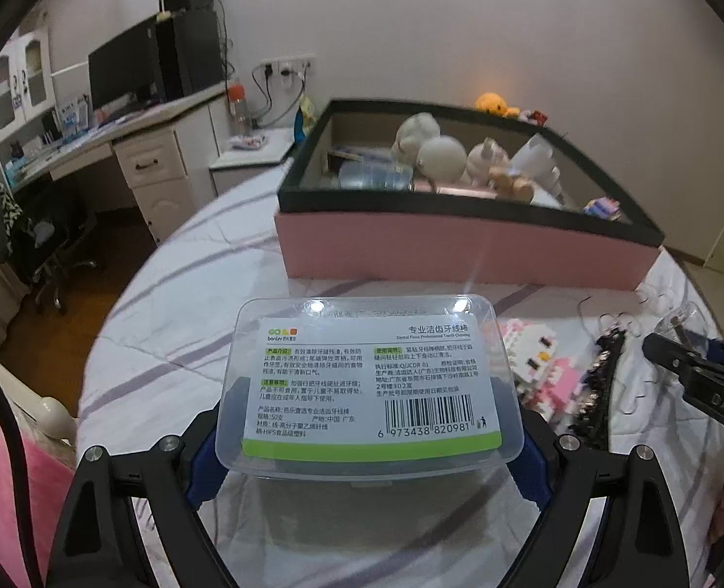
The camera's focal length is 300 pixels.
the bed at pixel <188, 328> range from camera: 5.6 inches
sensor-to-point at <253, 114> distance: 43.8 inches
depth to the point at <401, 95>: 41.4 inches
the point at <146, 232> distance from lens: 54.7 inches
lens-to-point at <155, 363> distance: 5.0 inches
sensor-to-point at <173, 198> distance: 34.5 inches
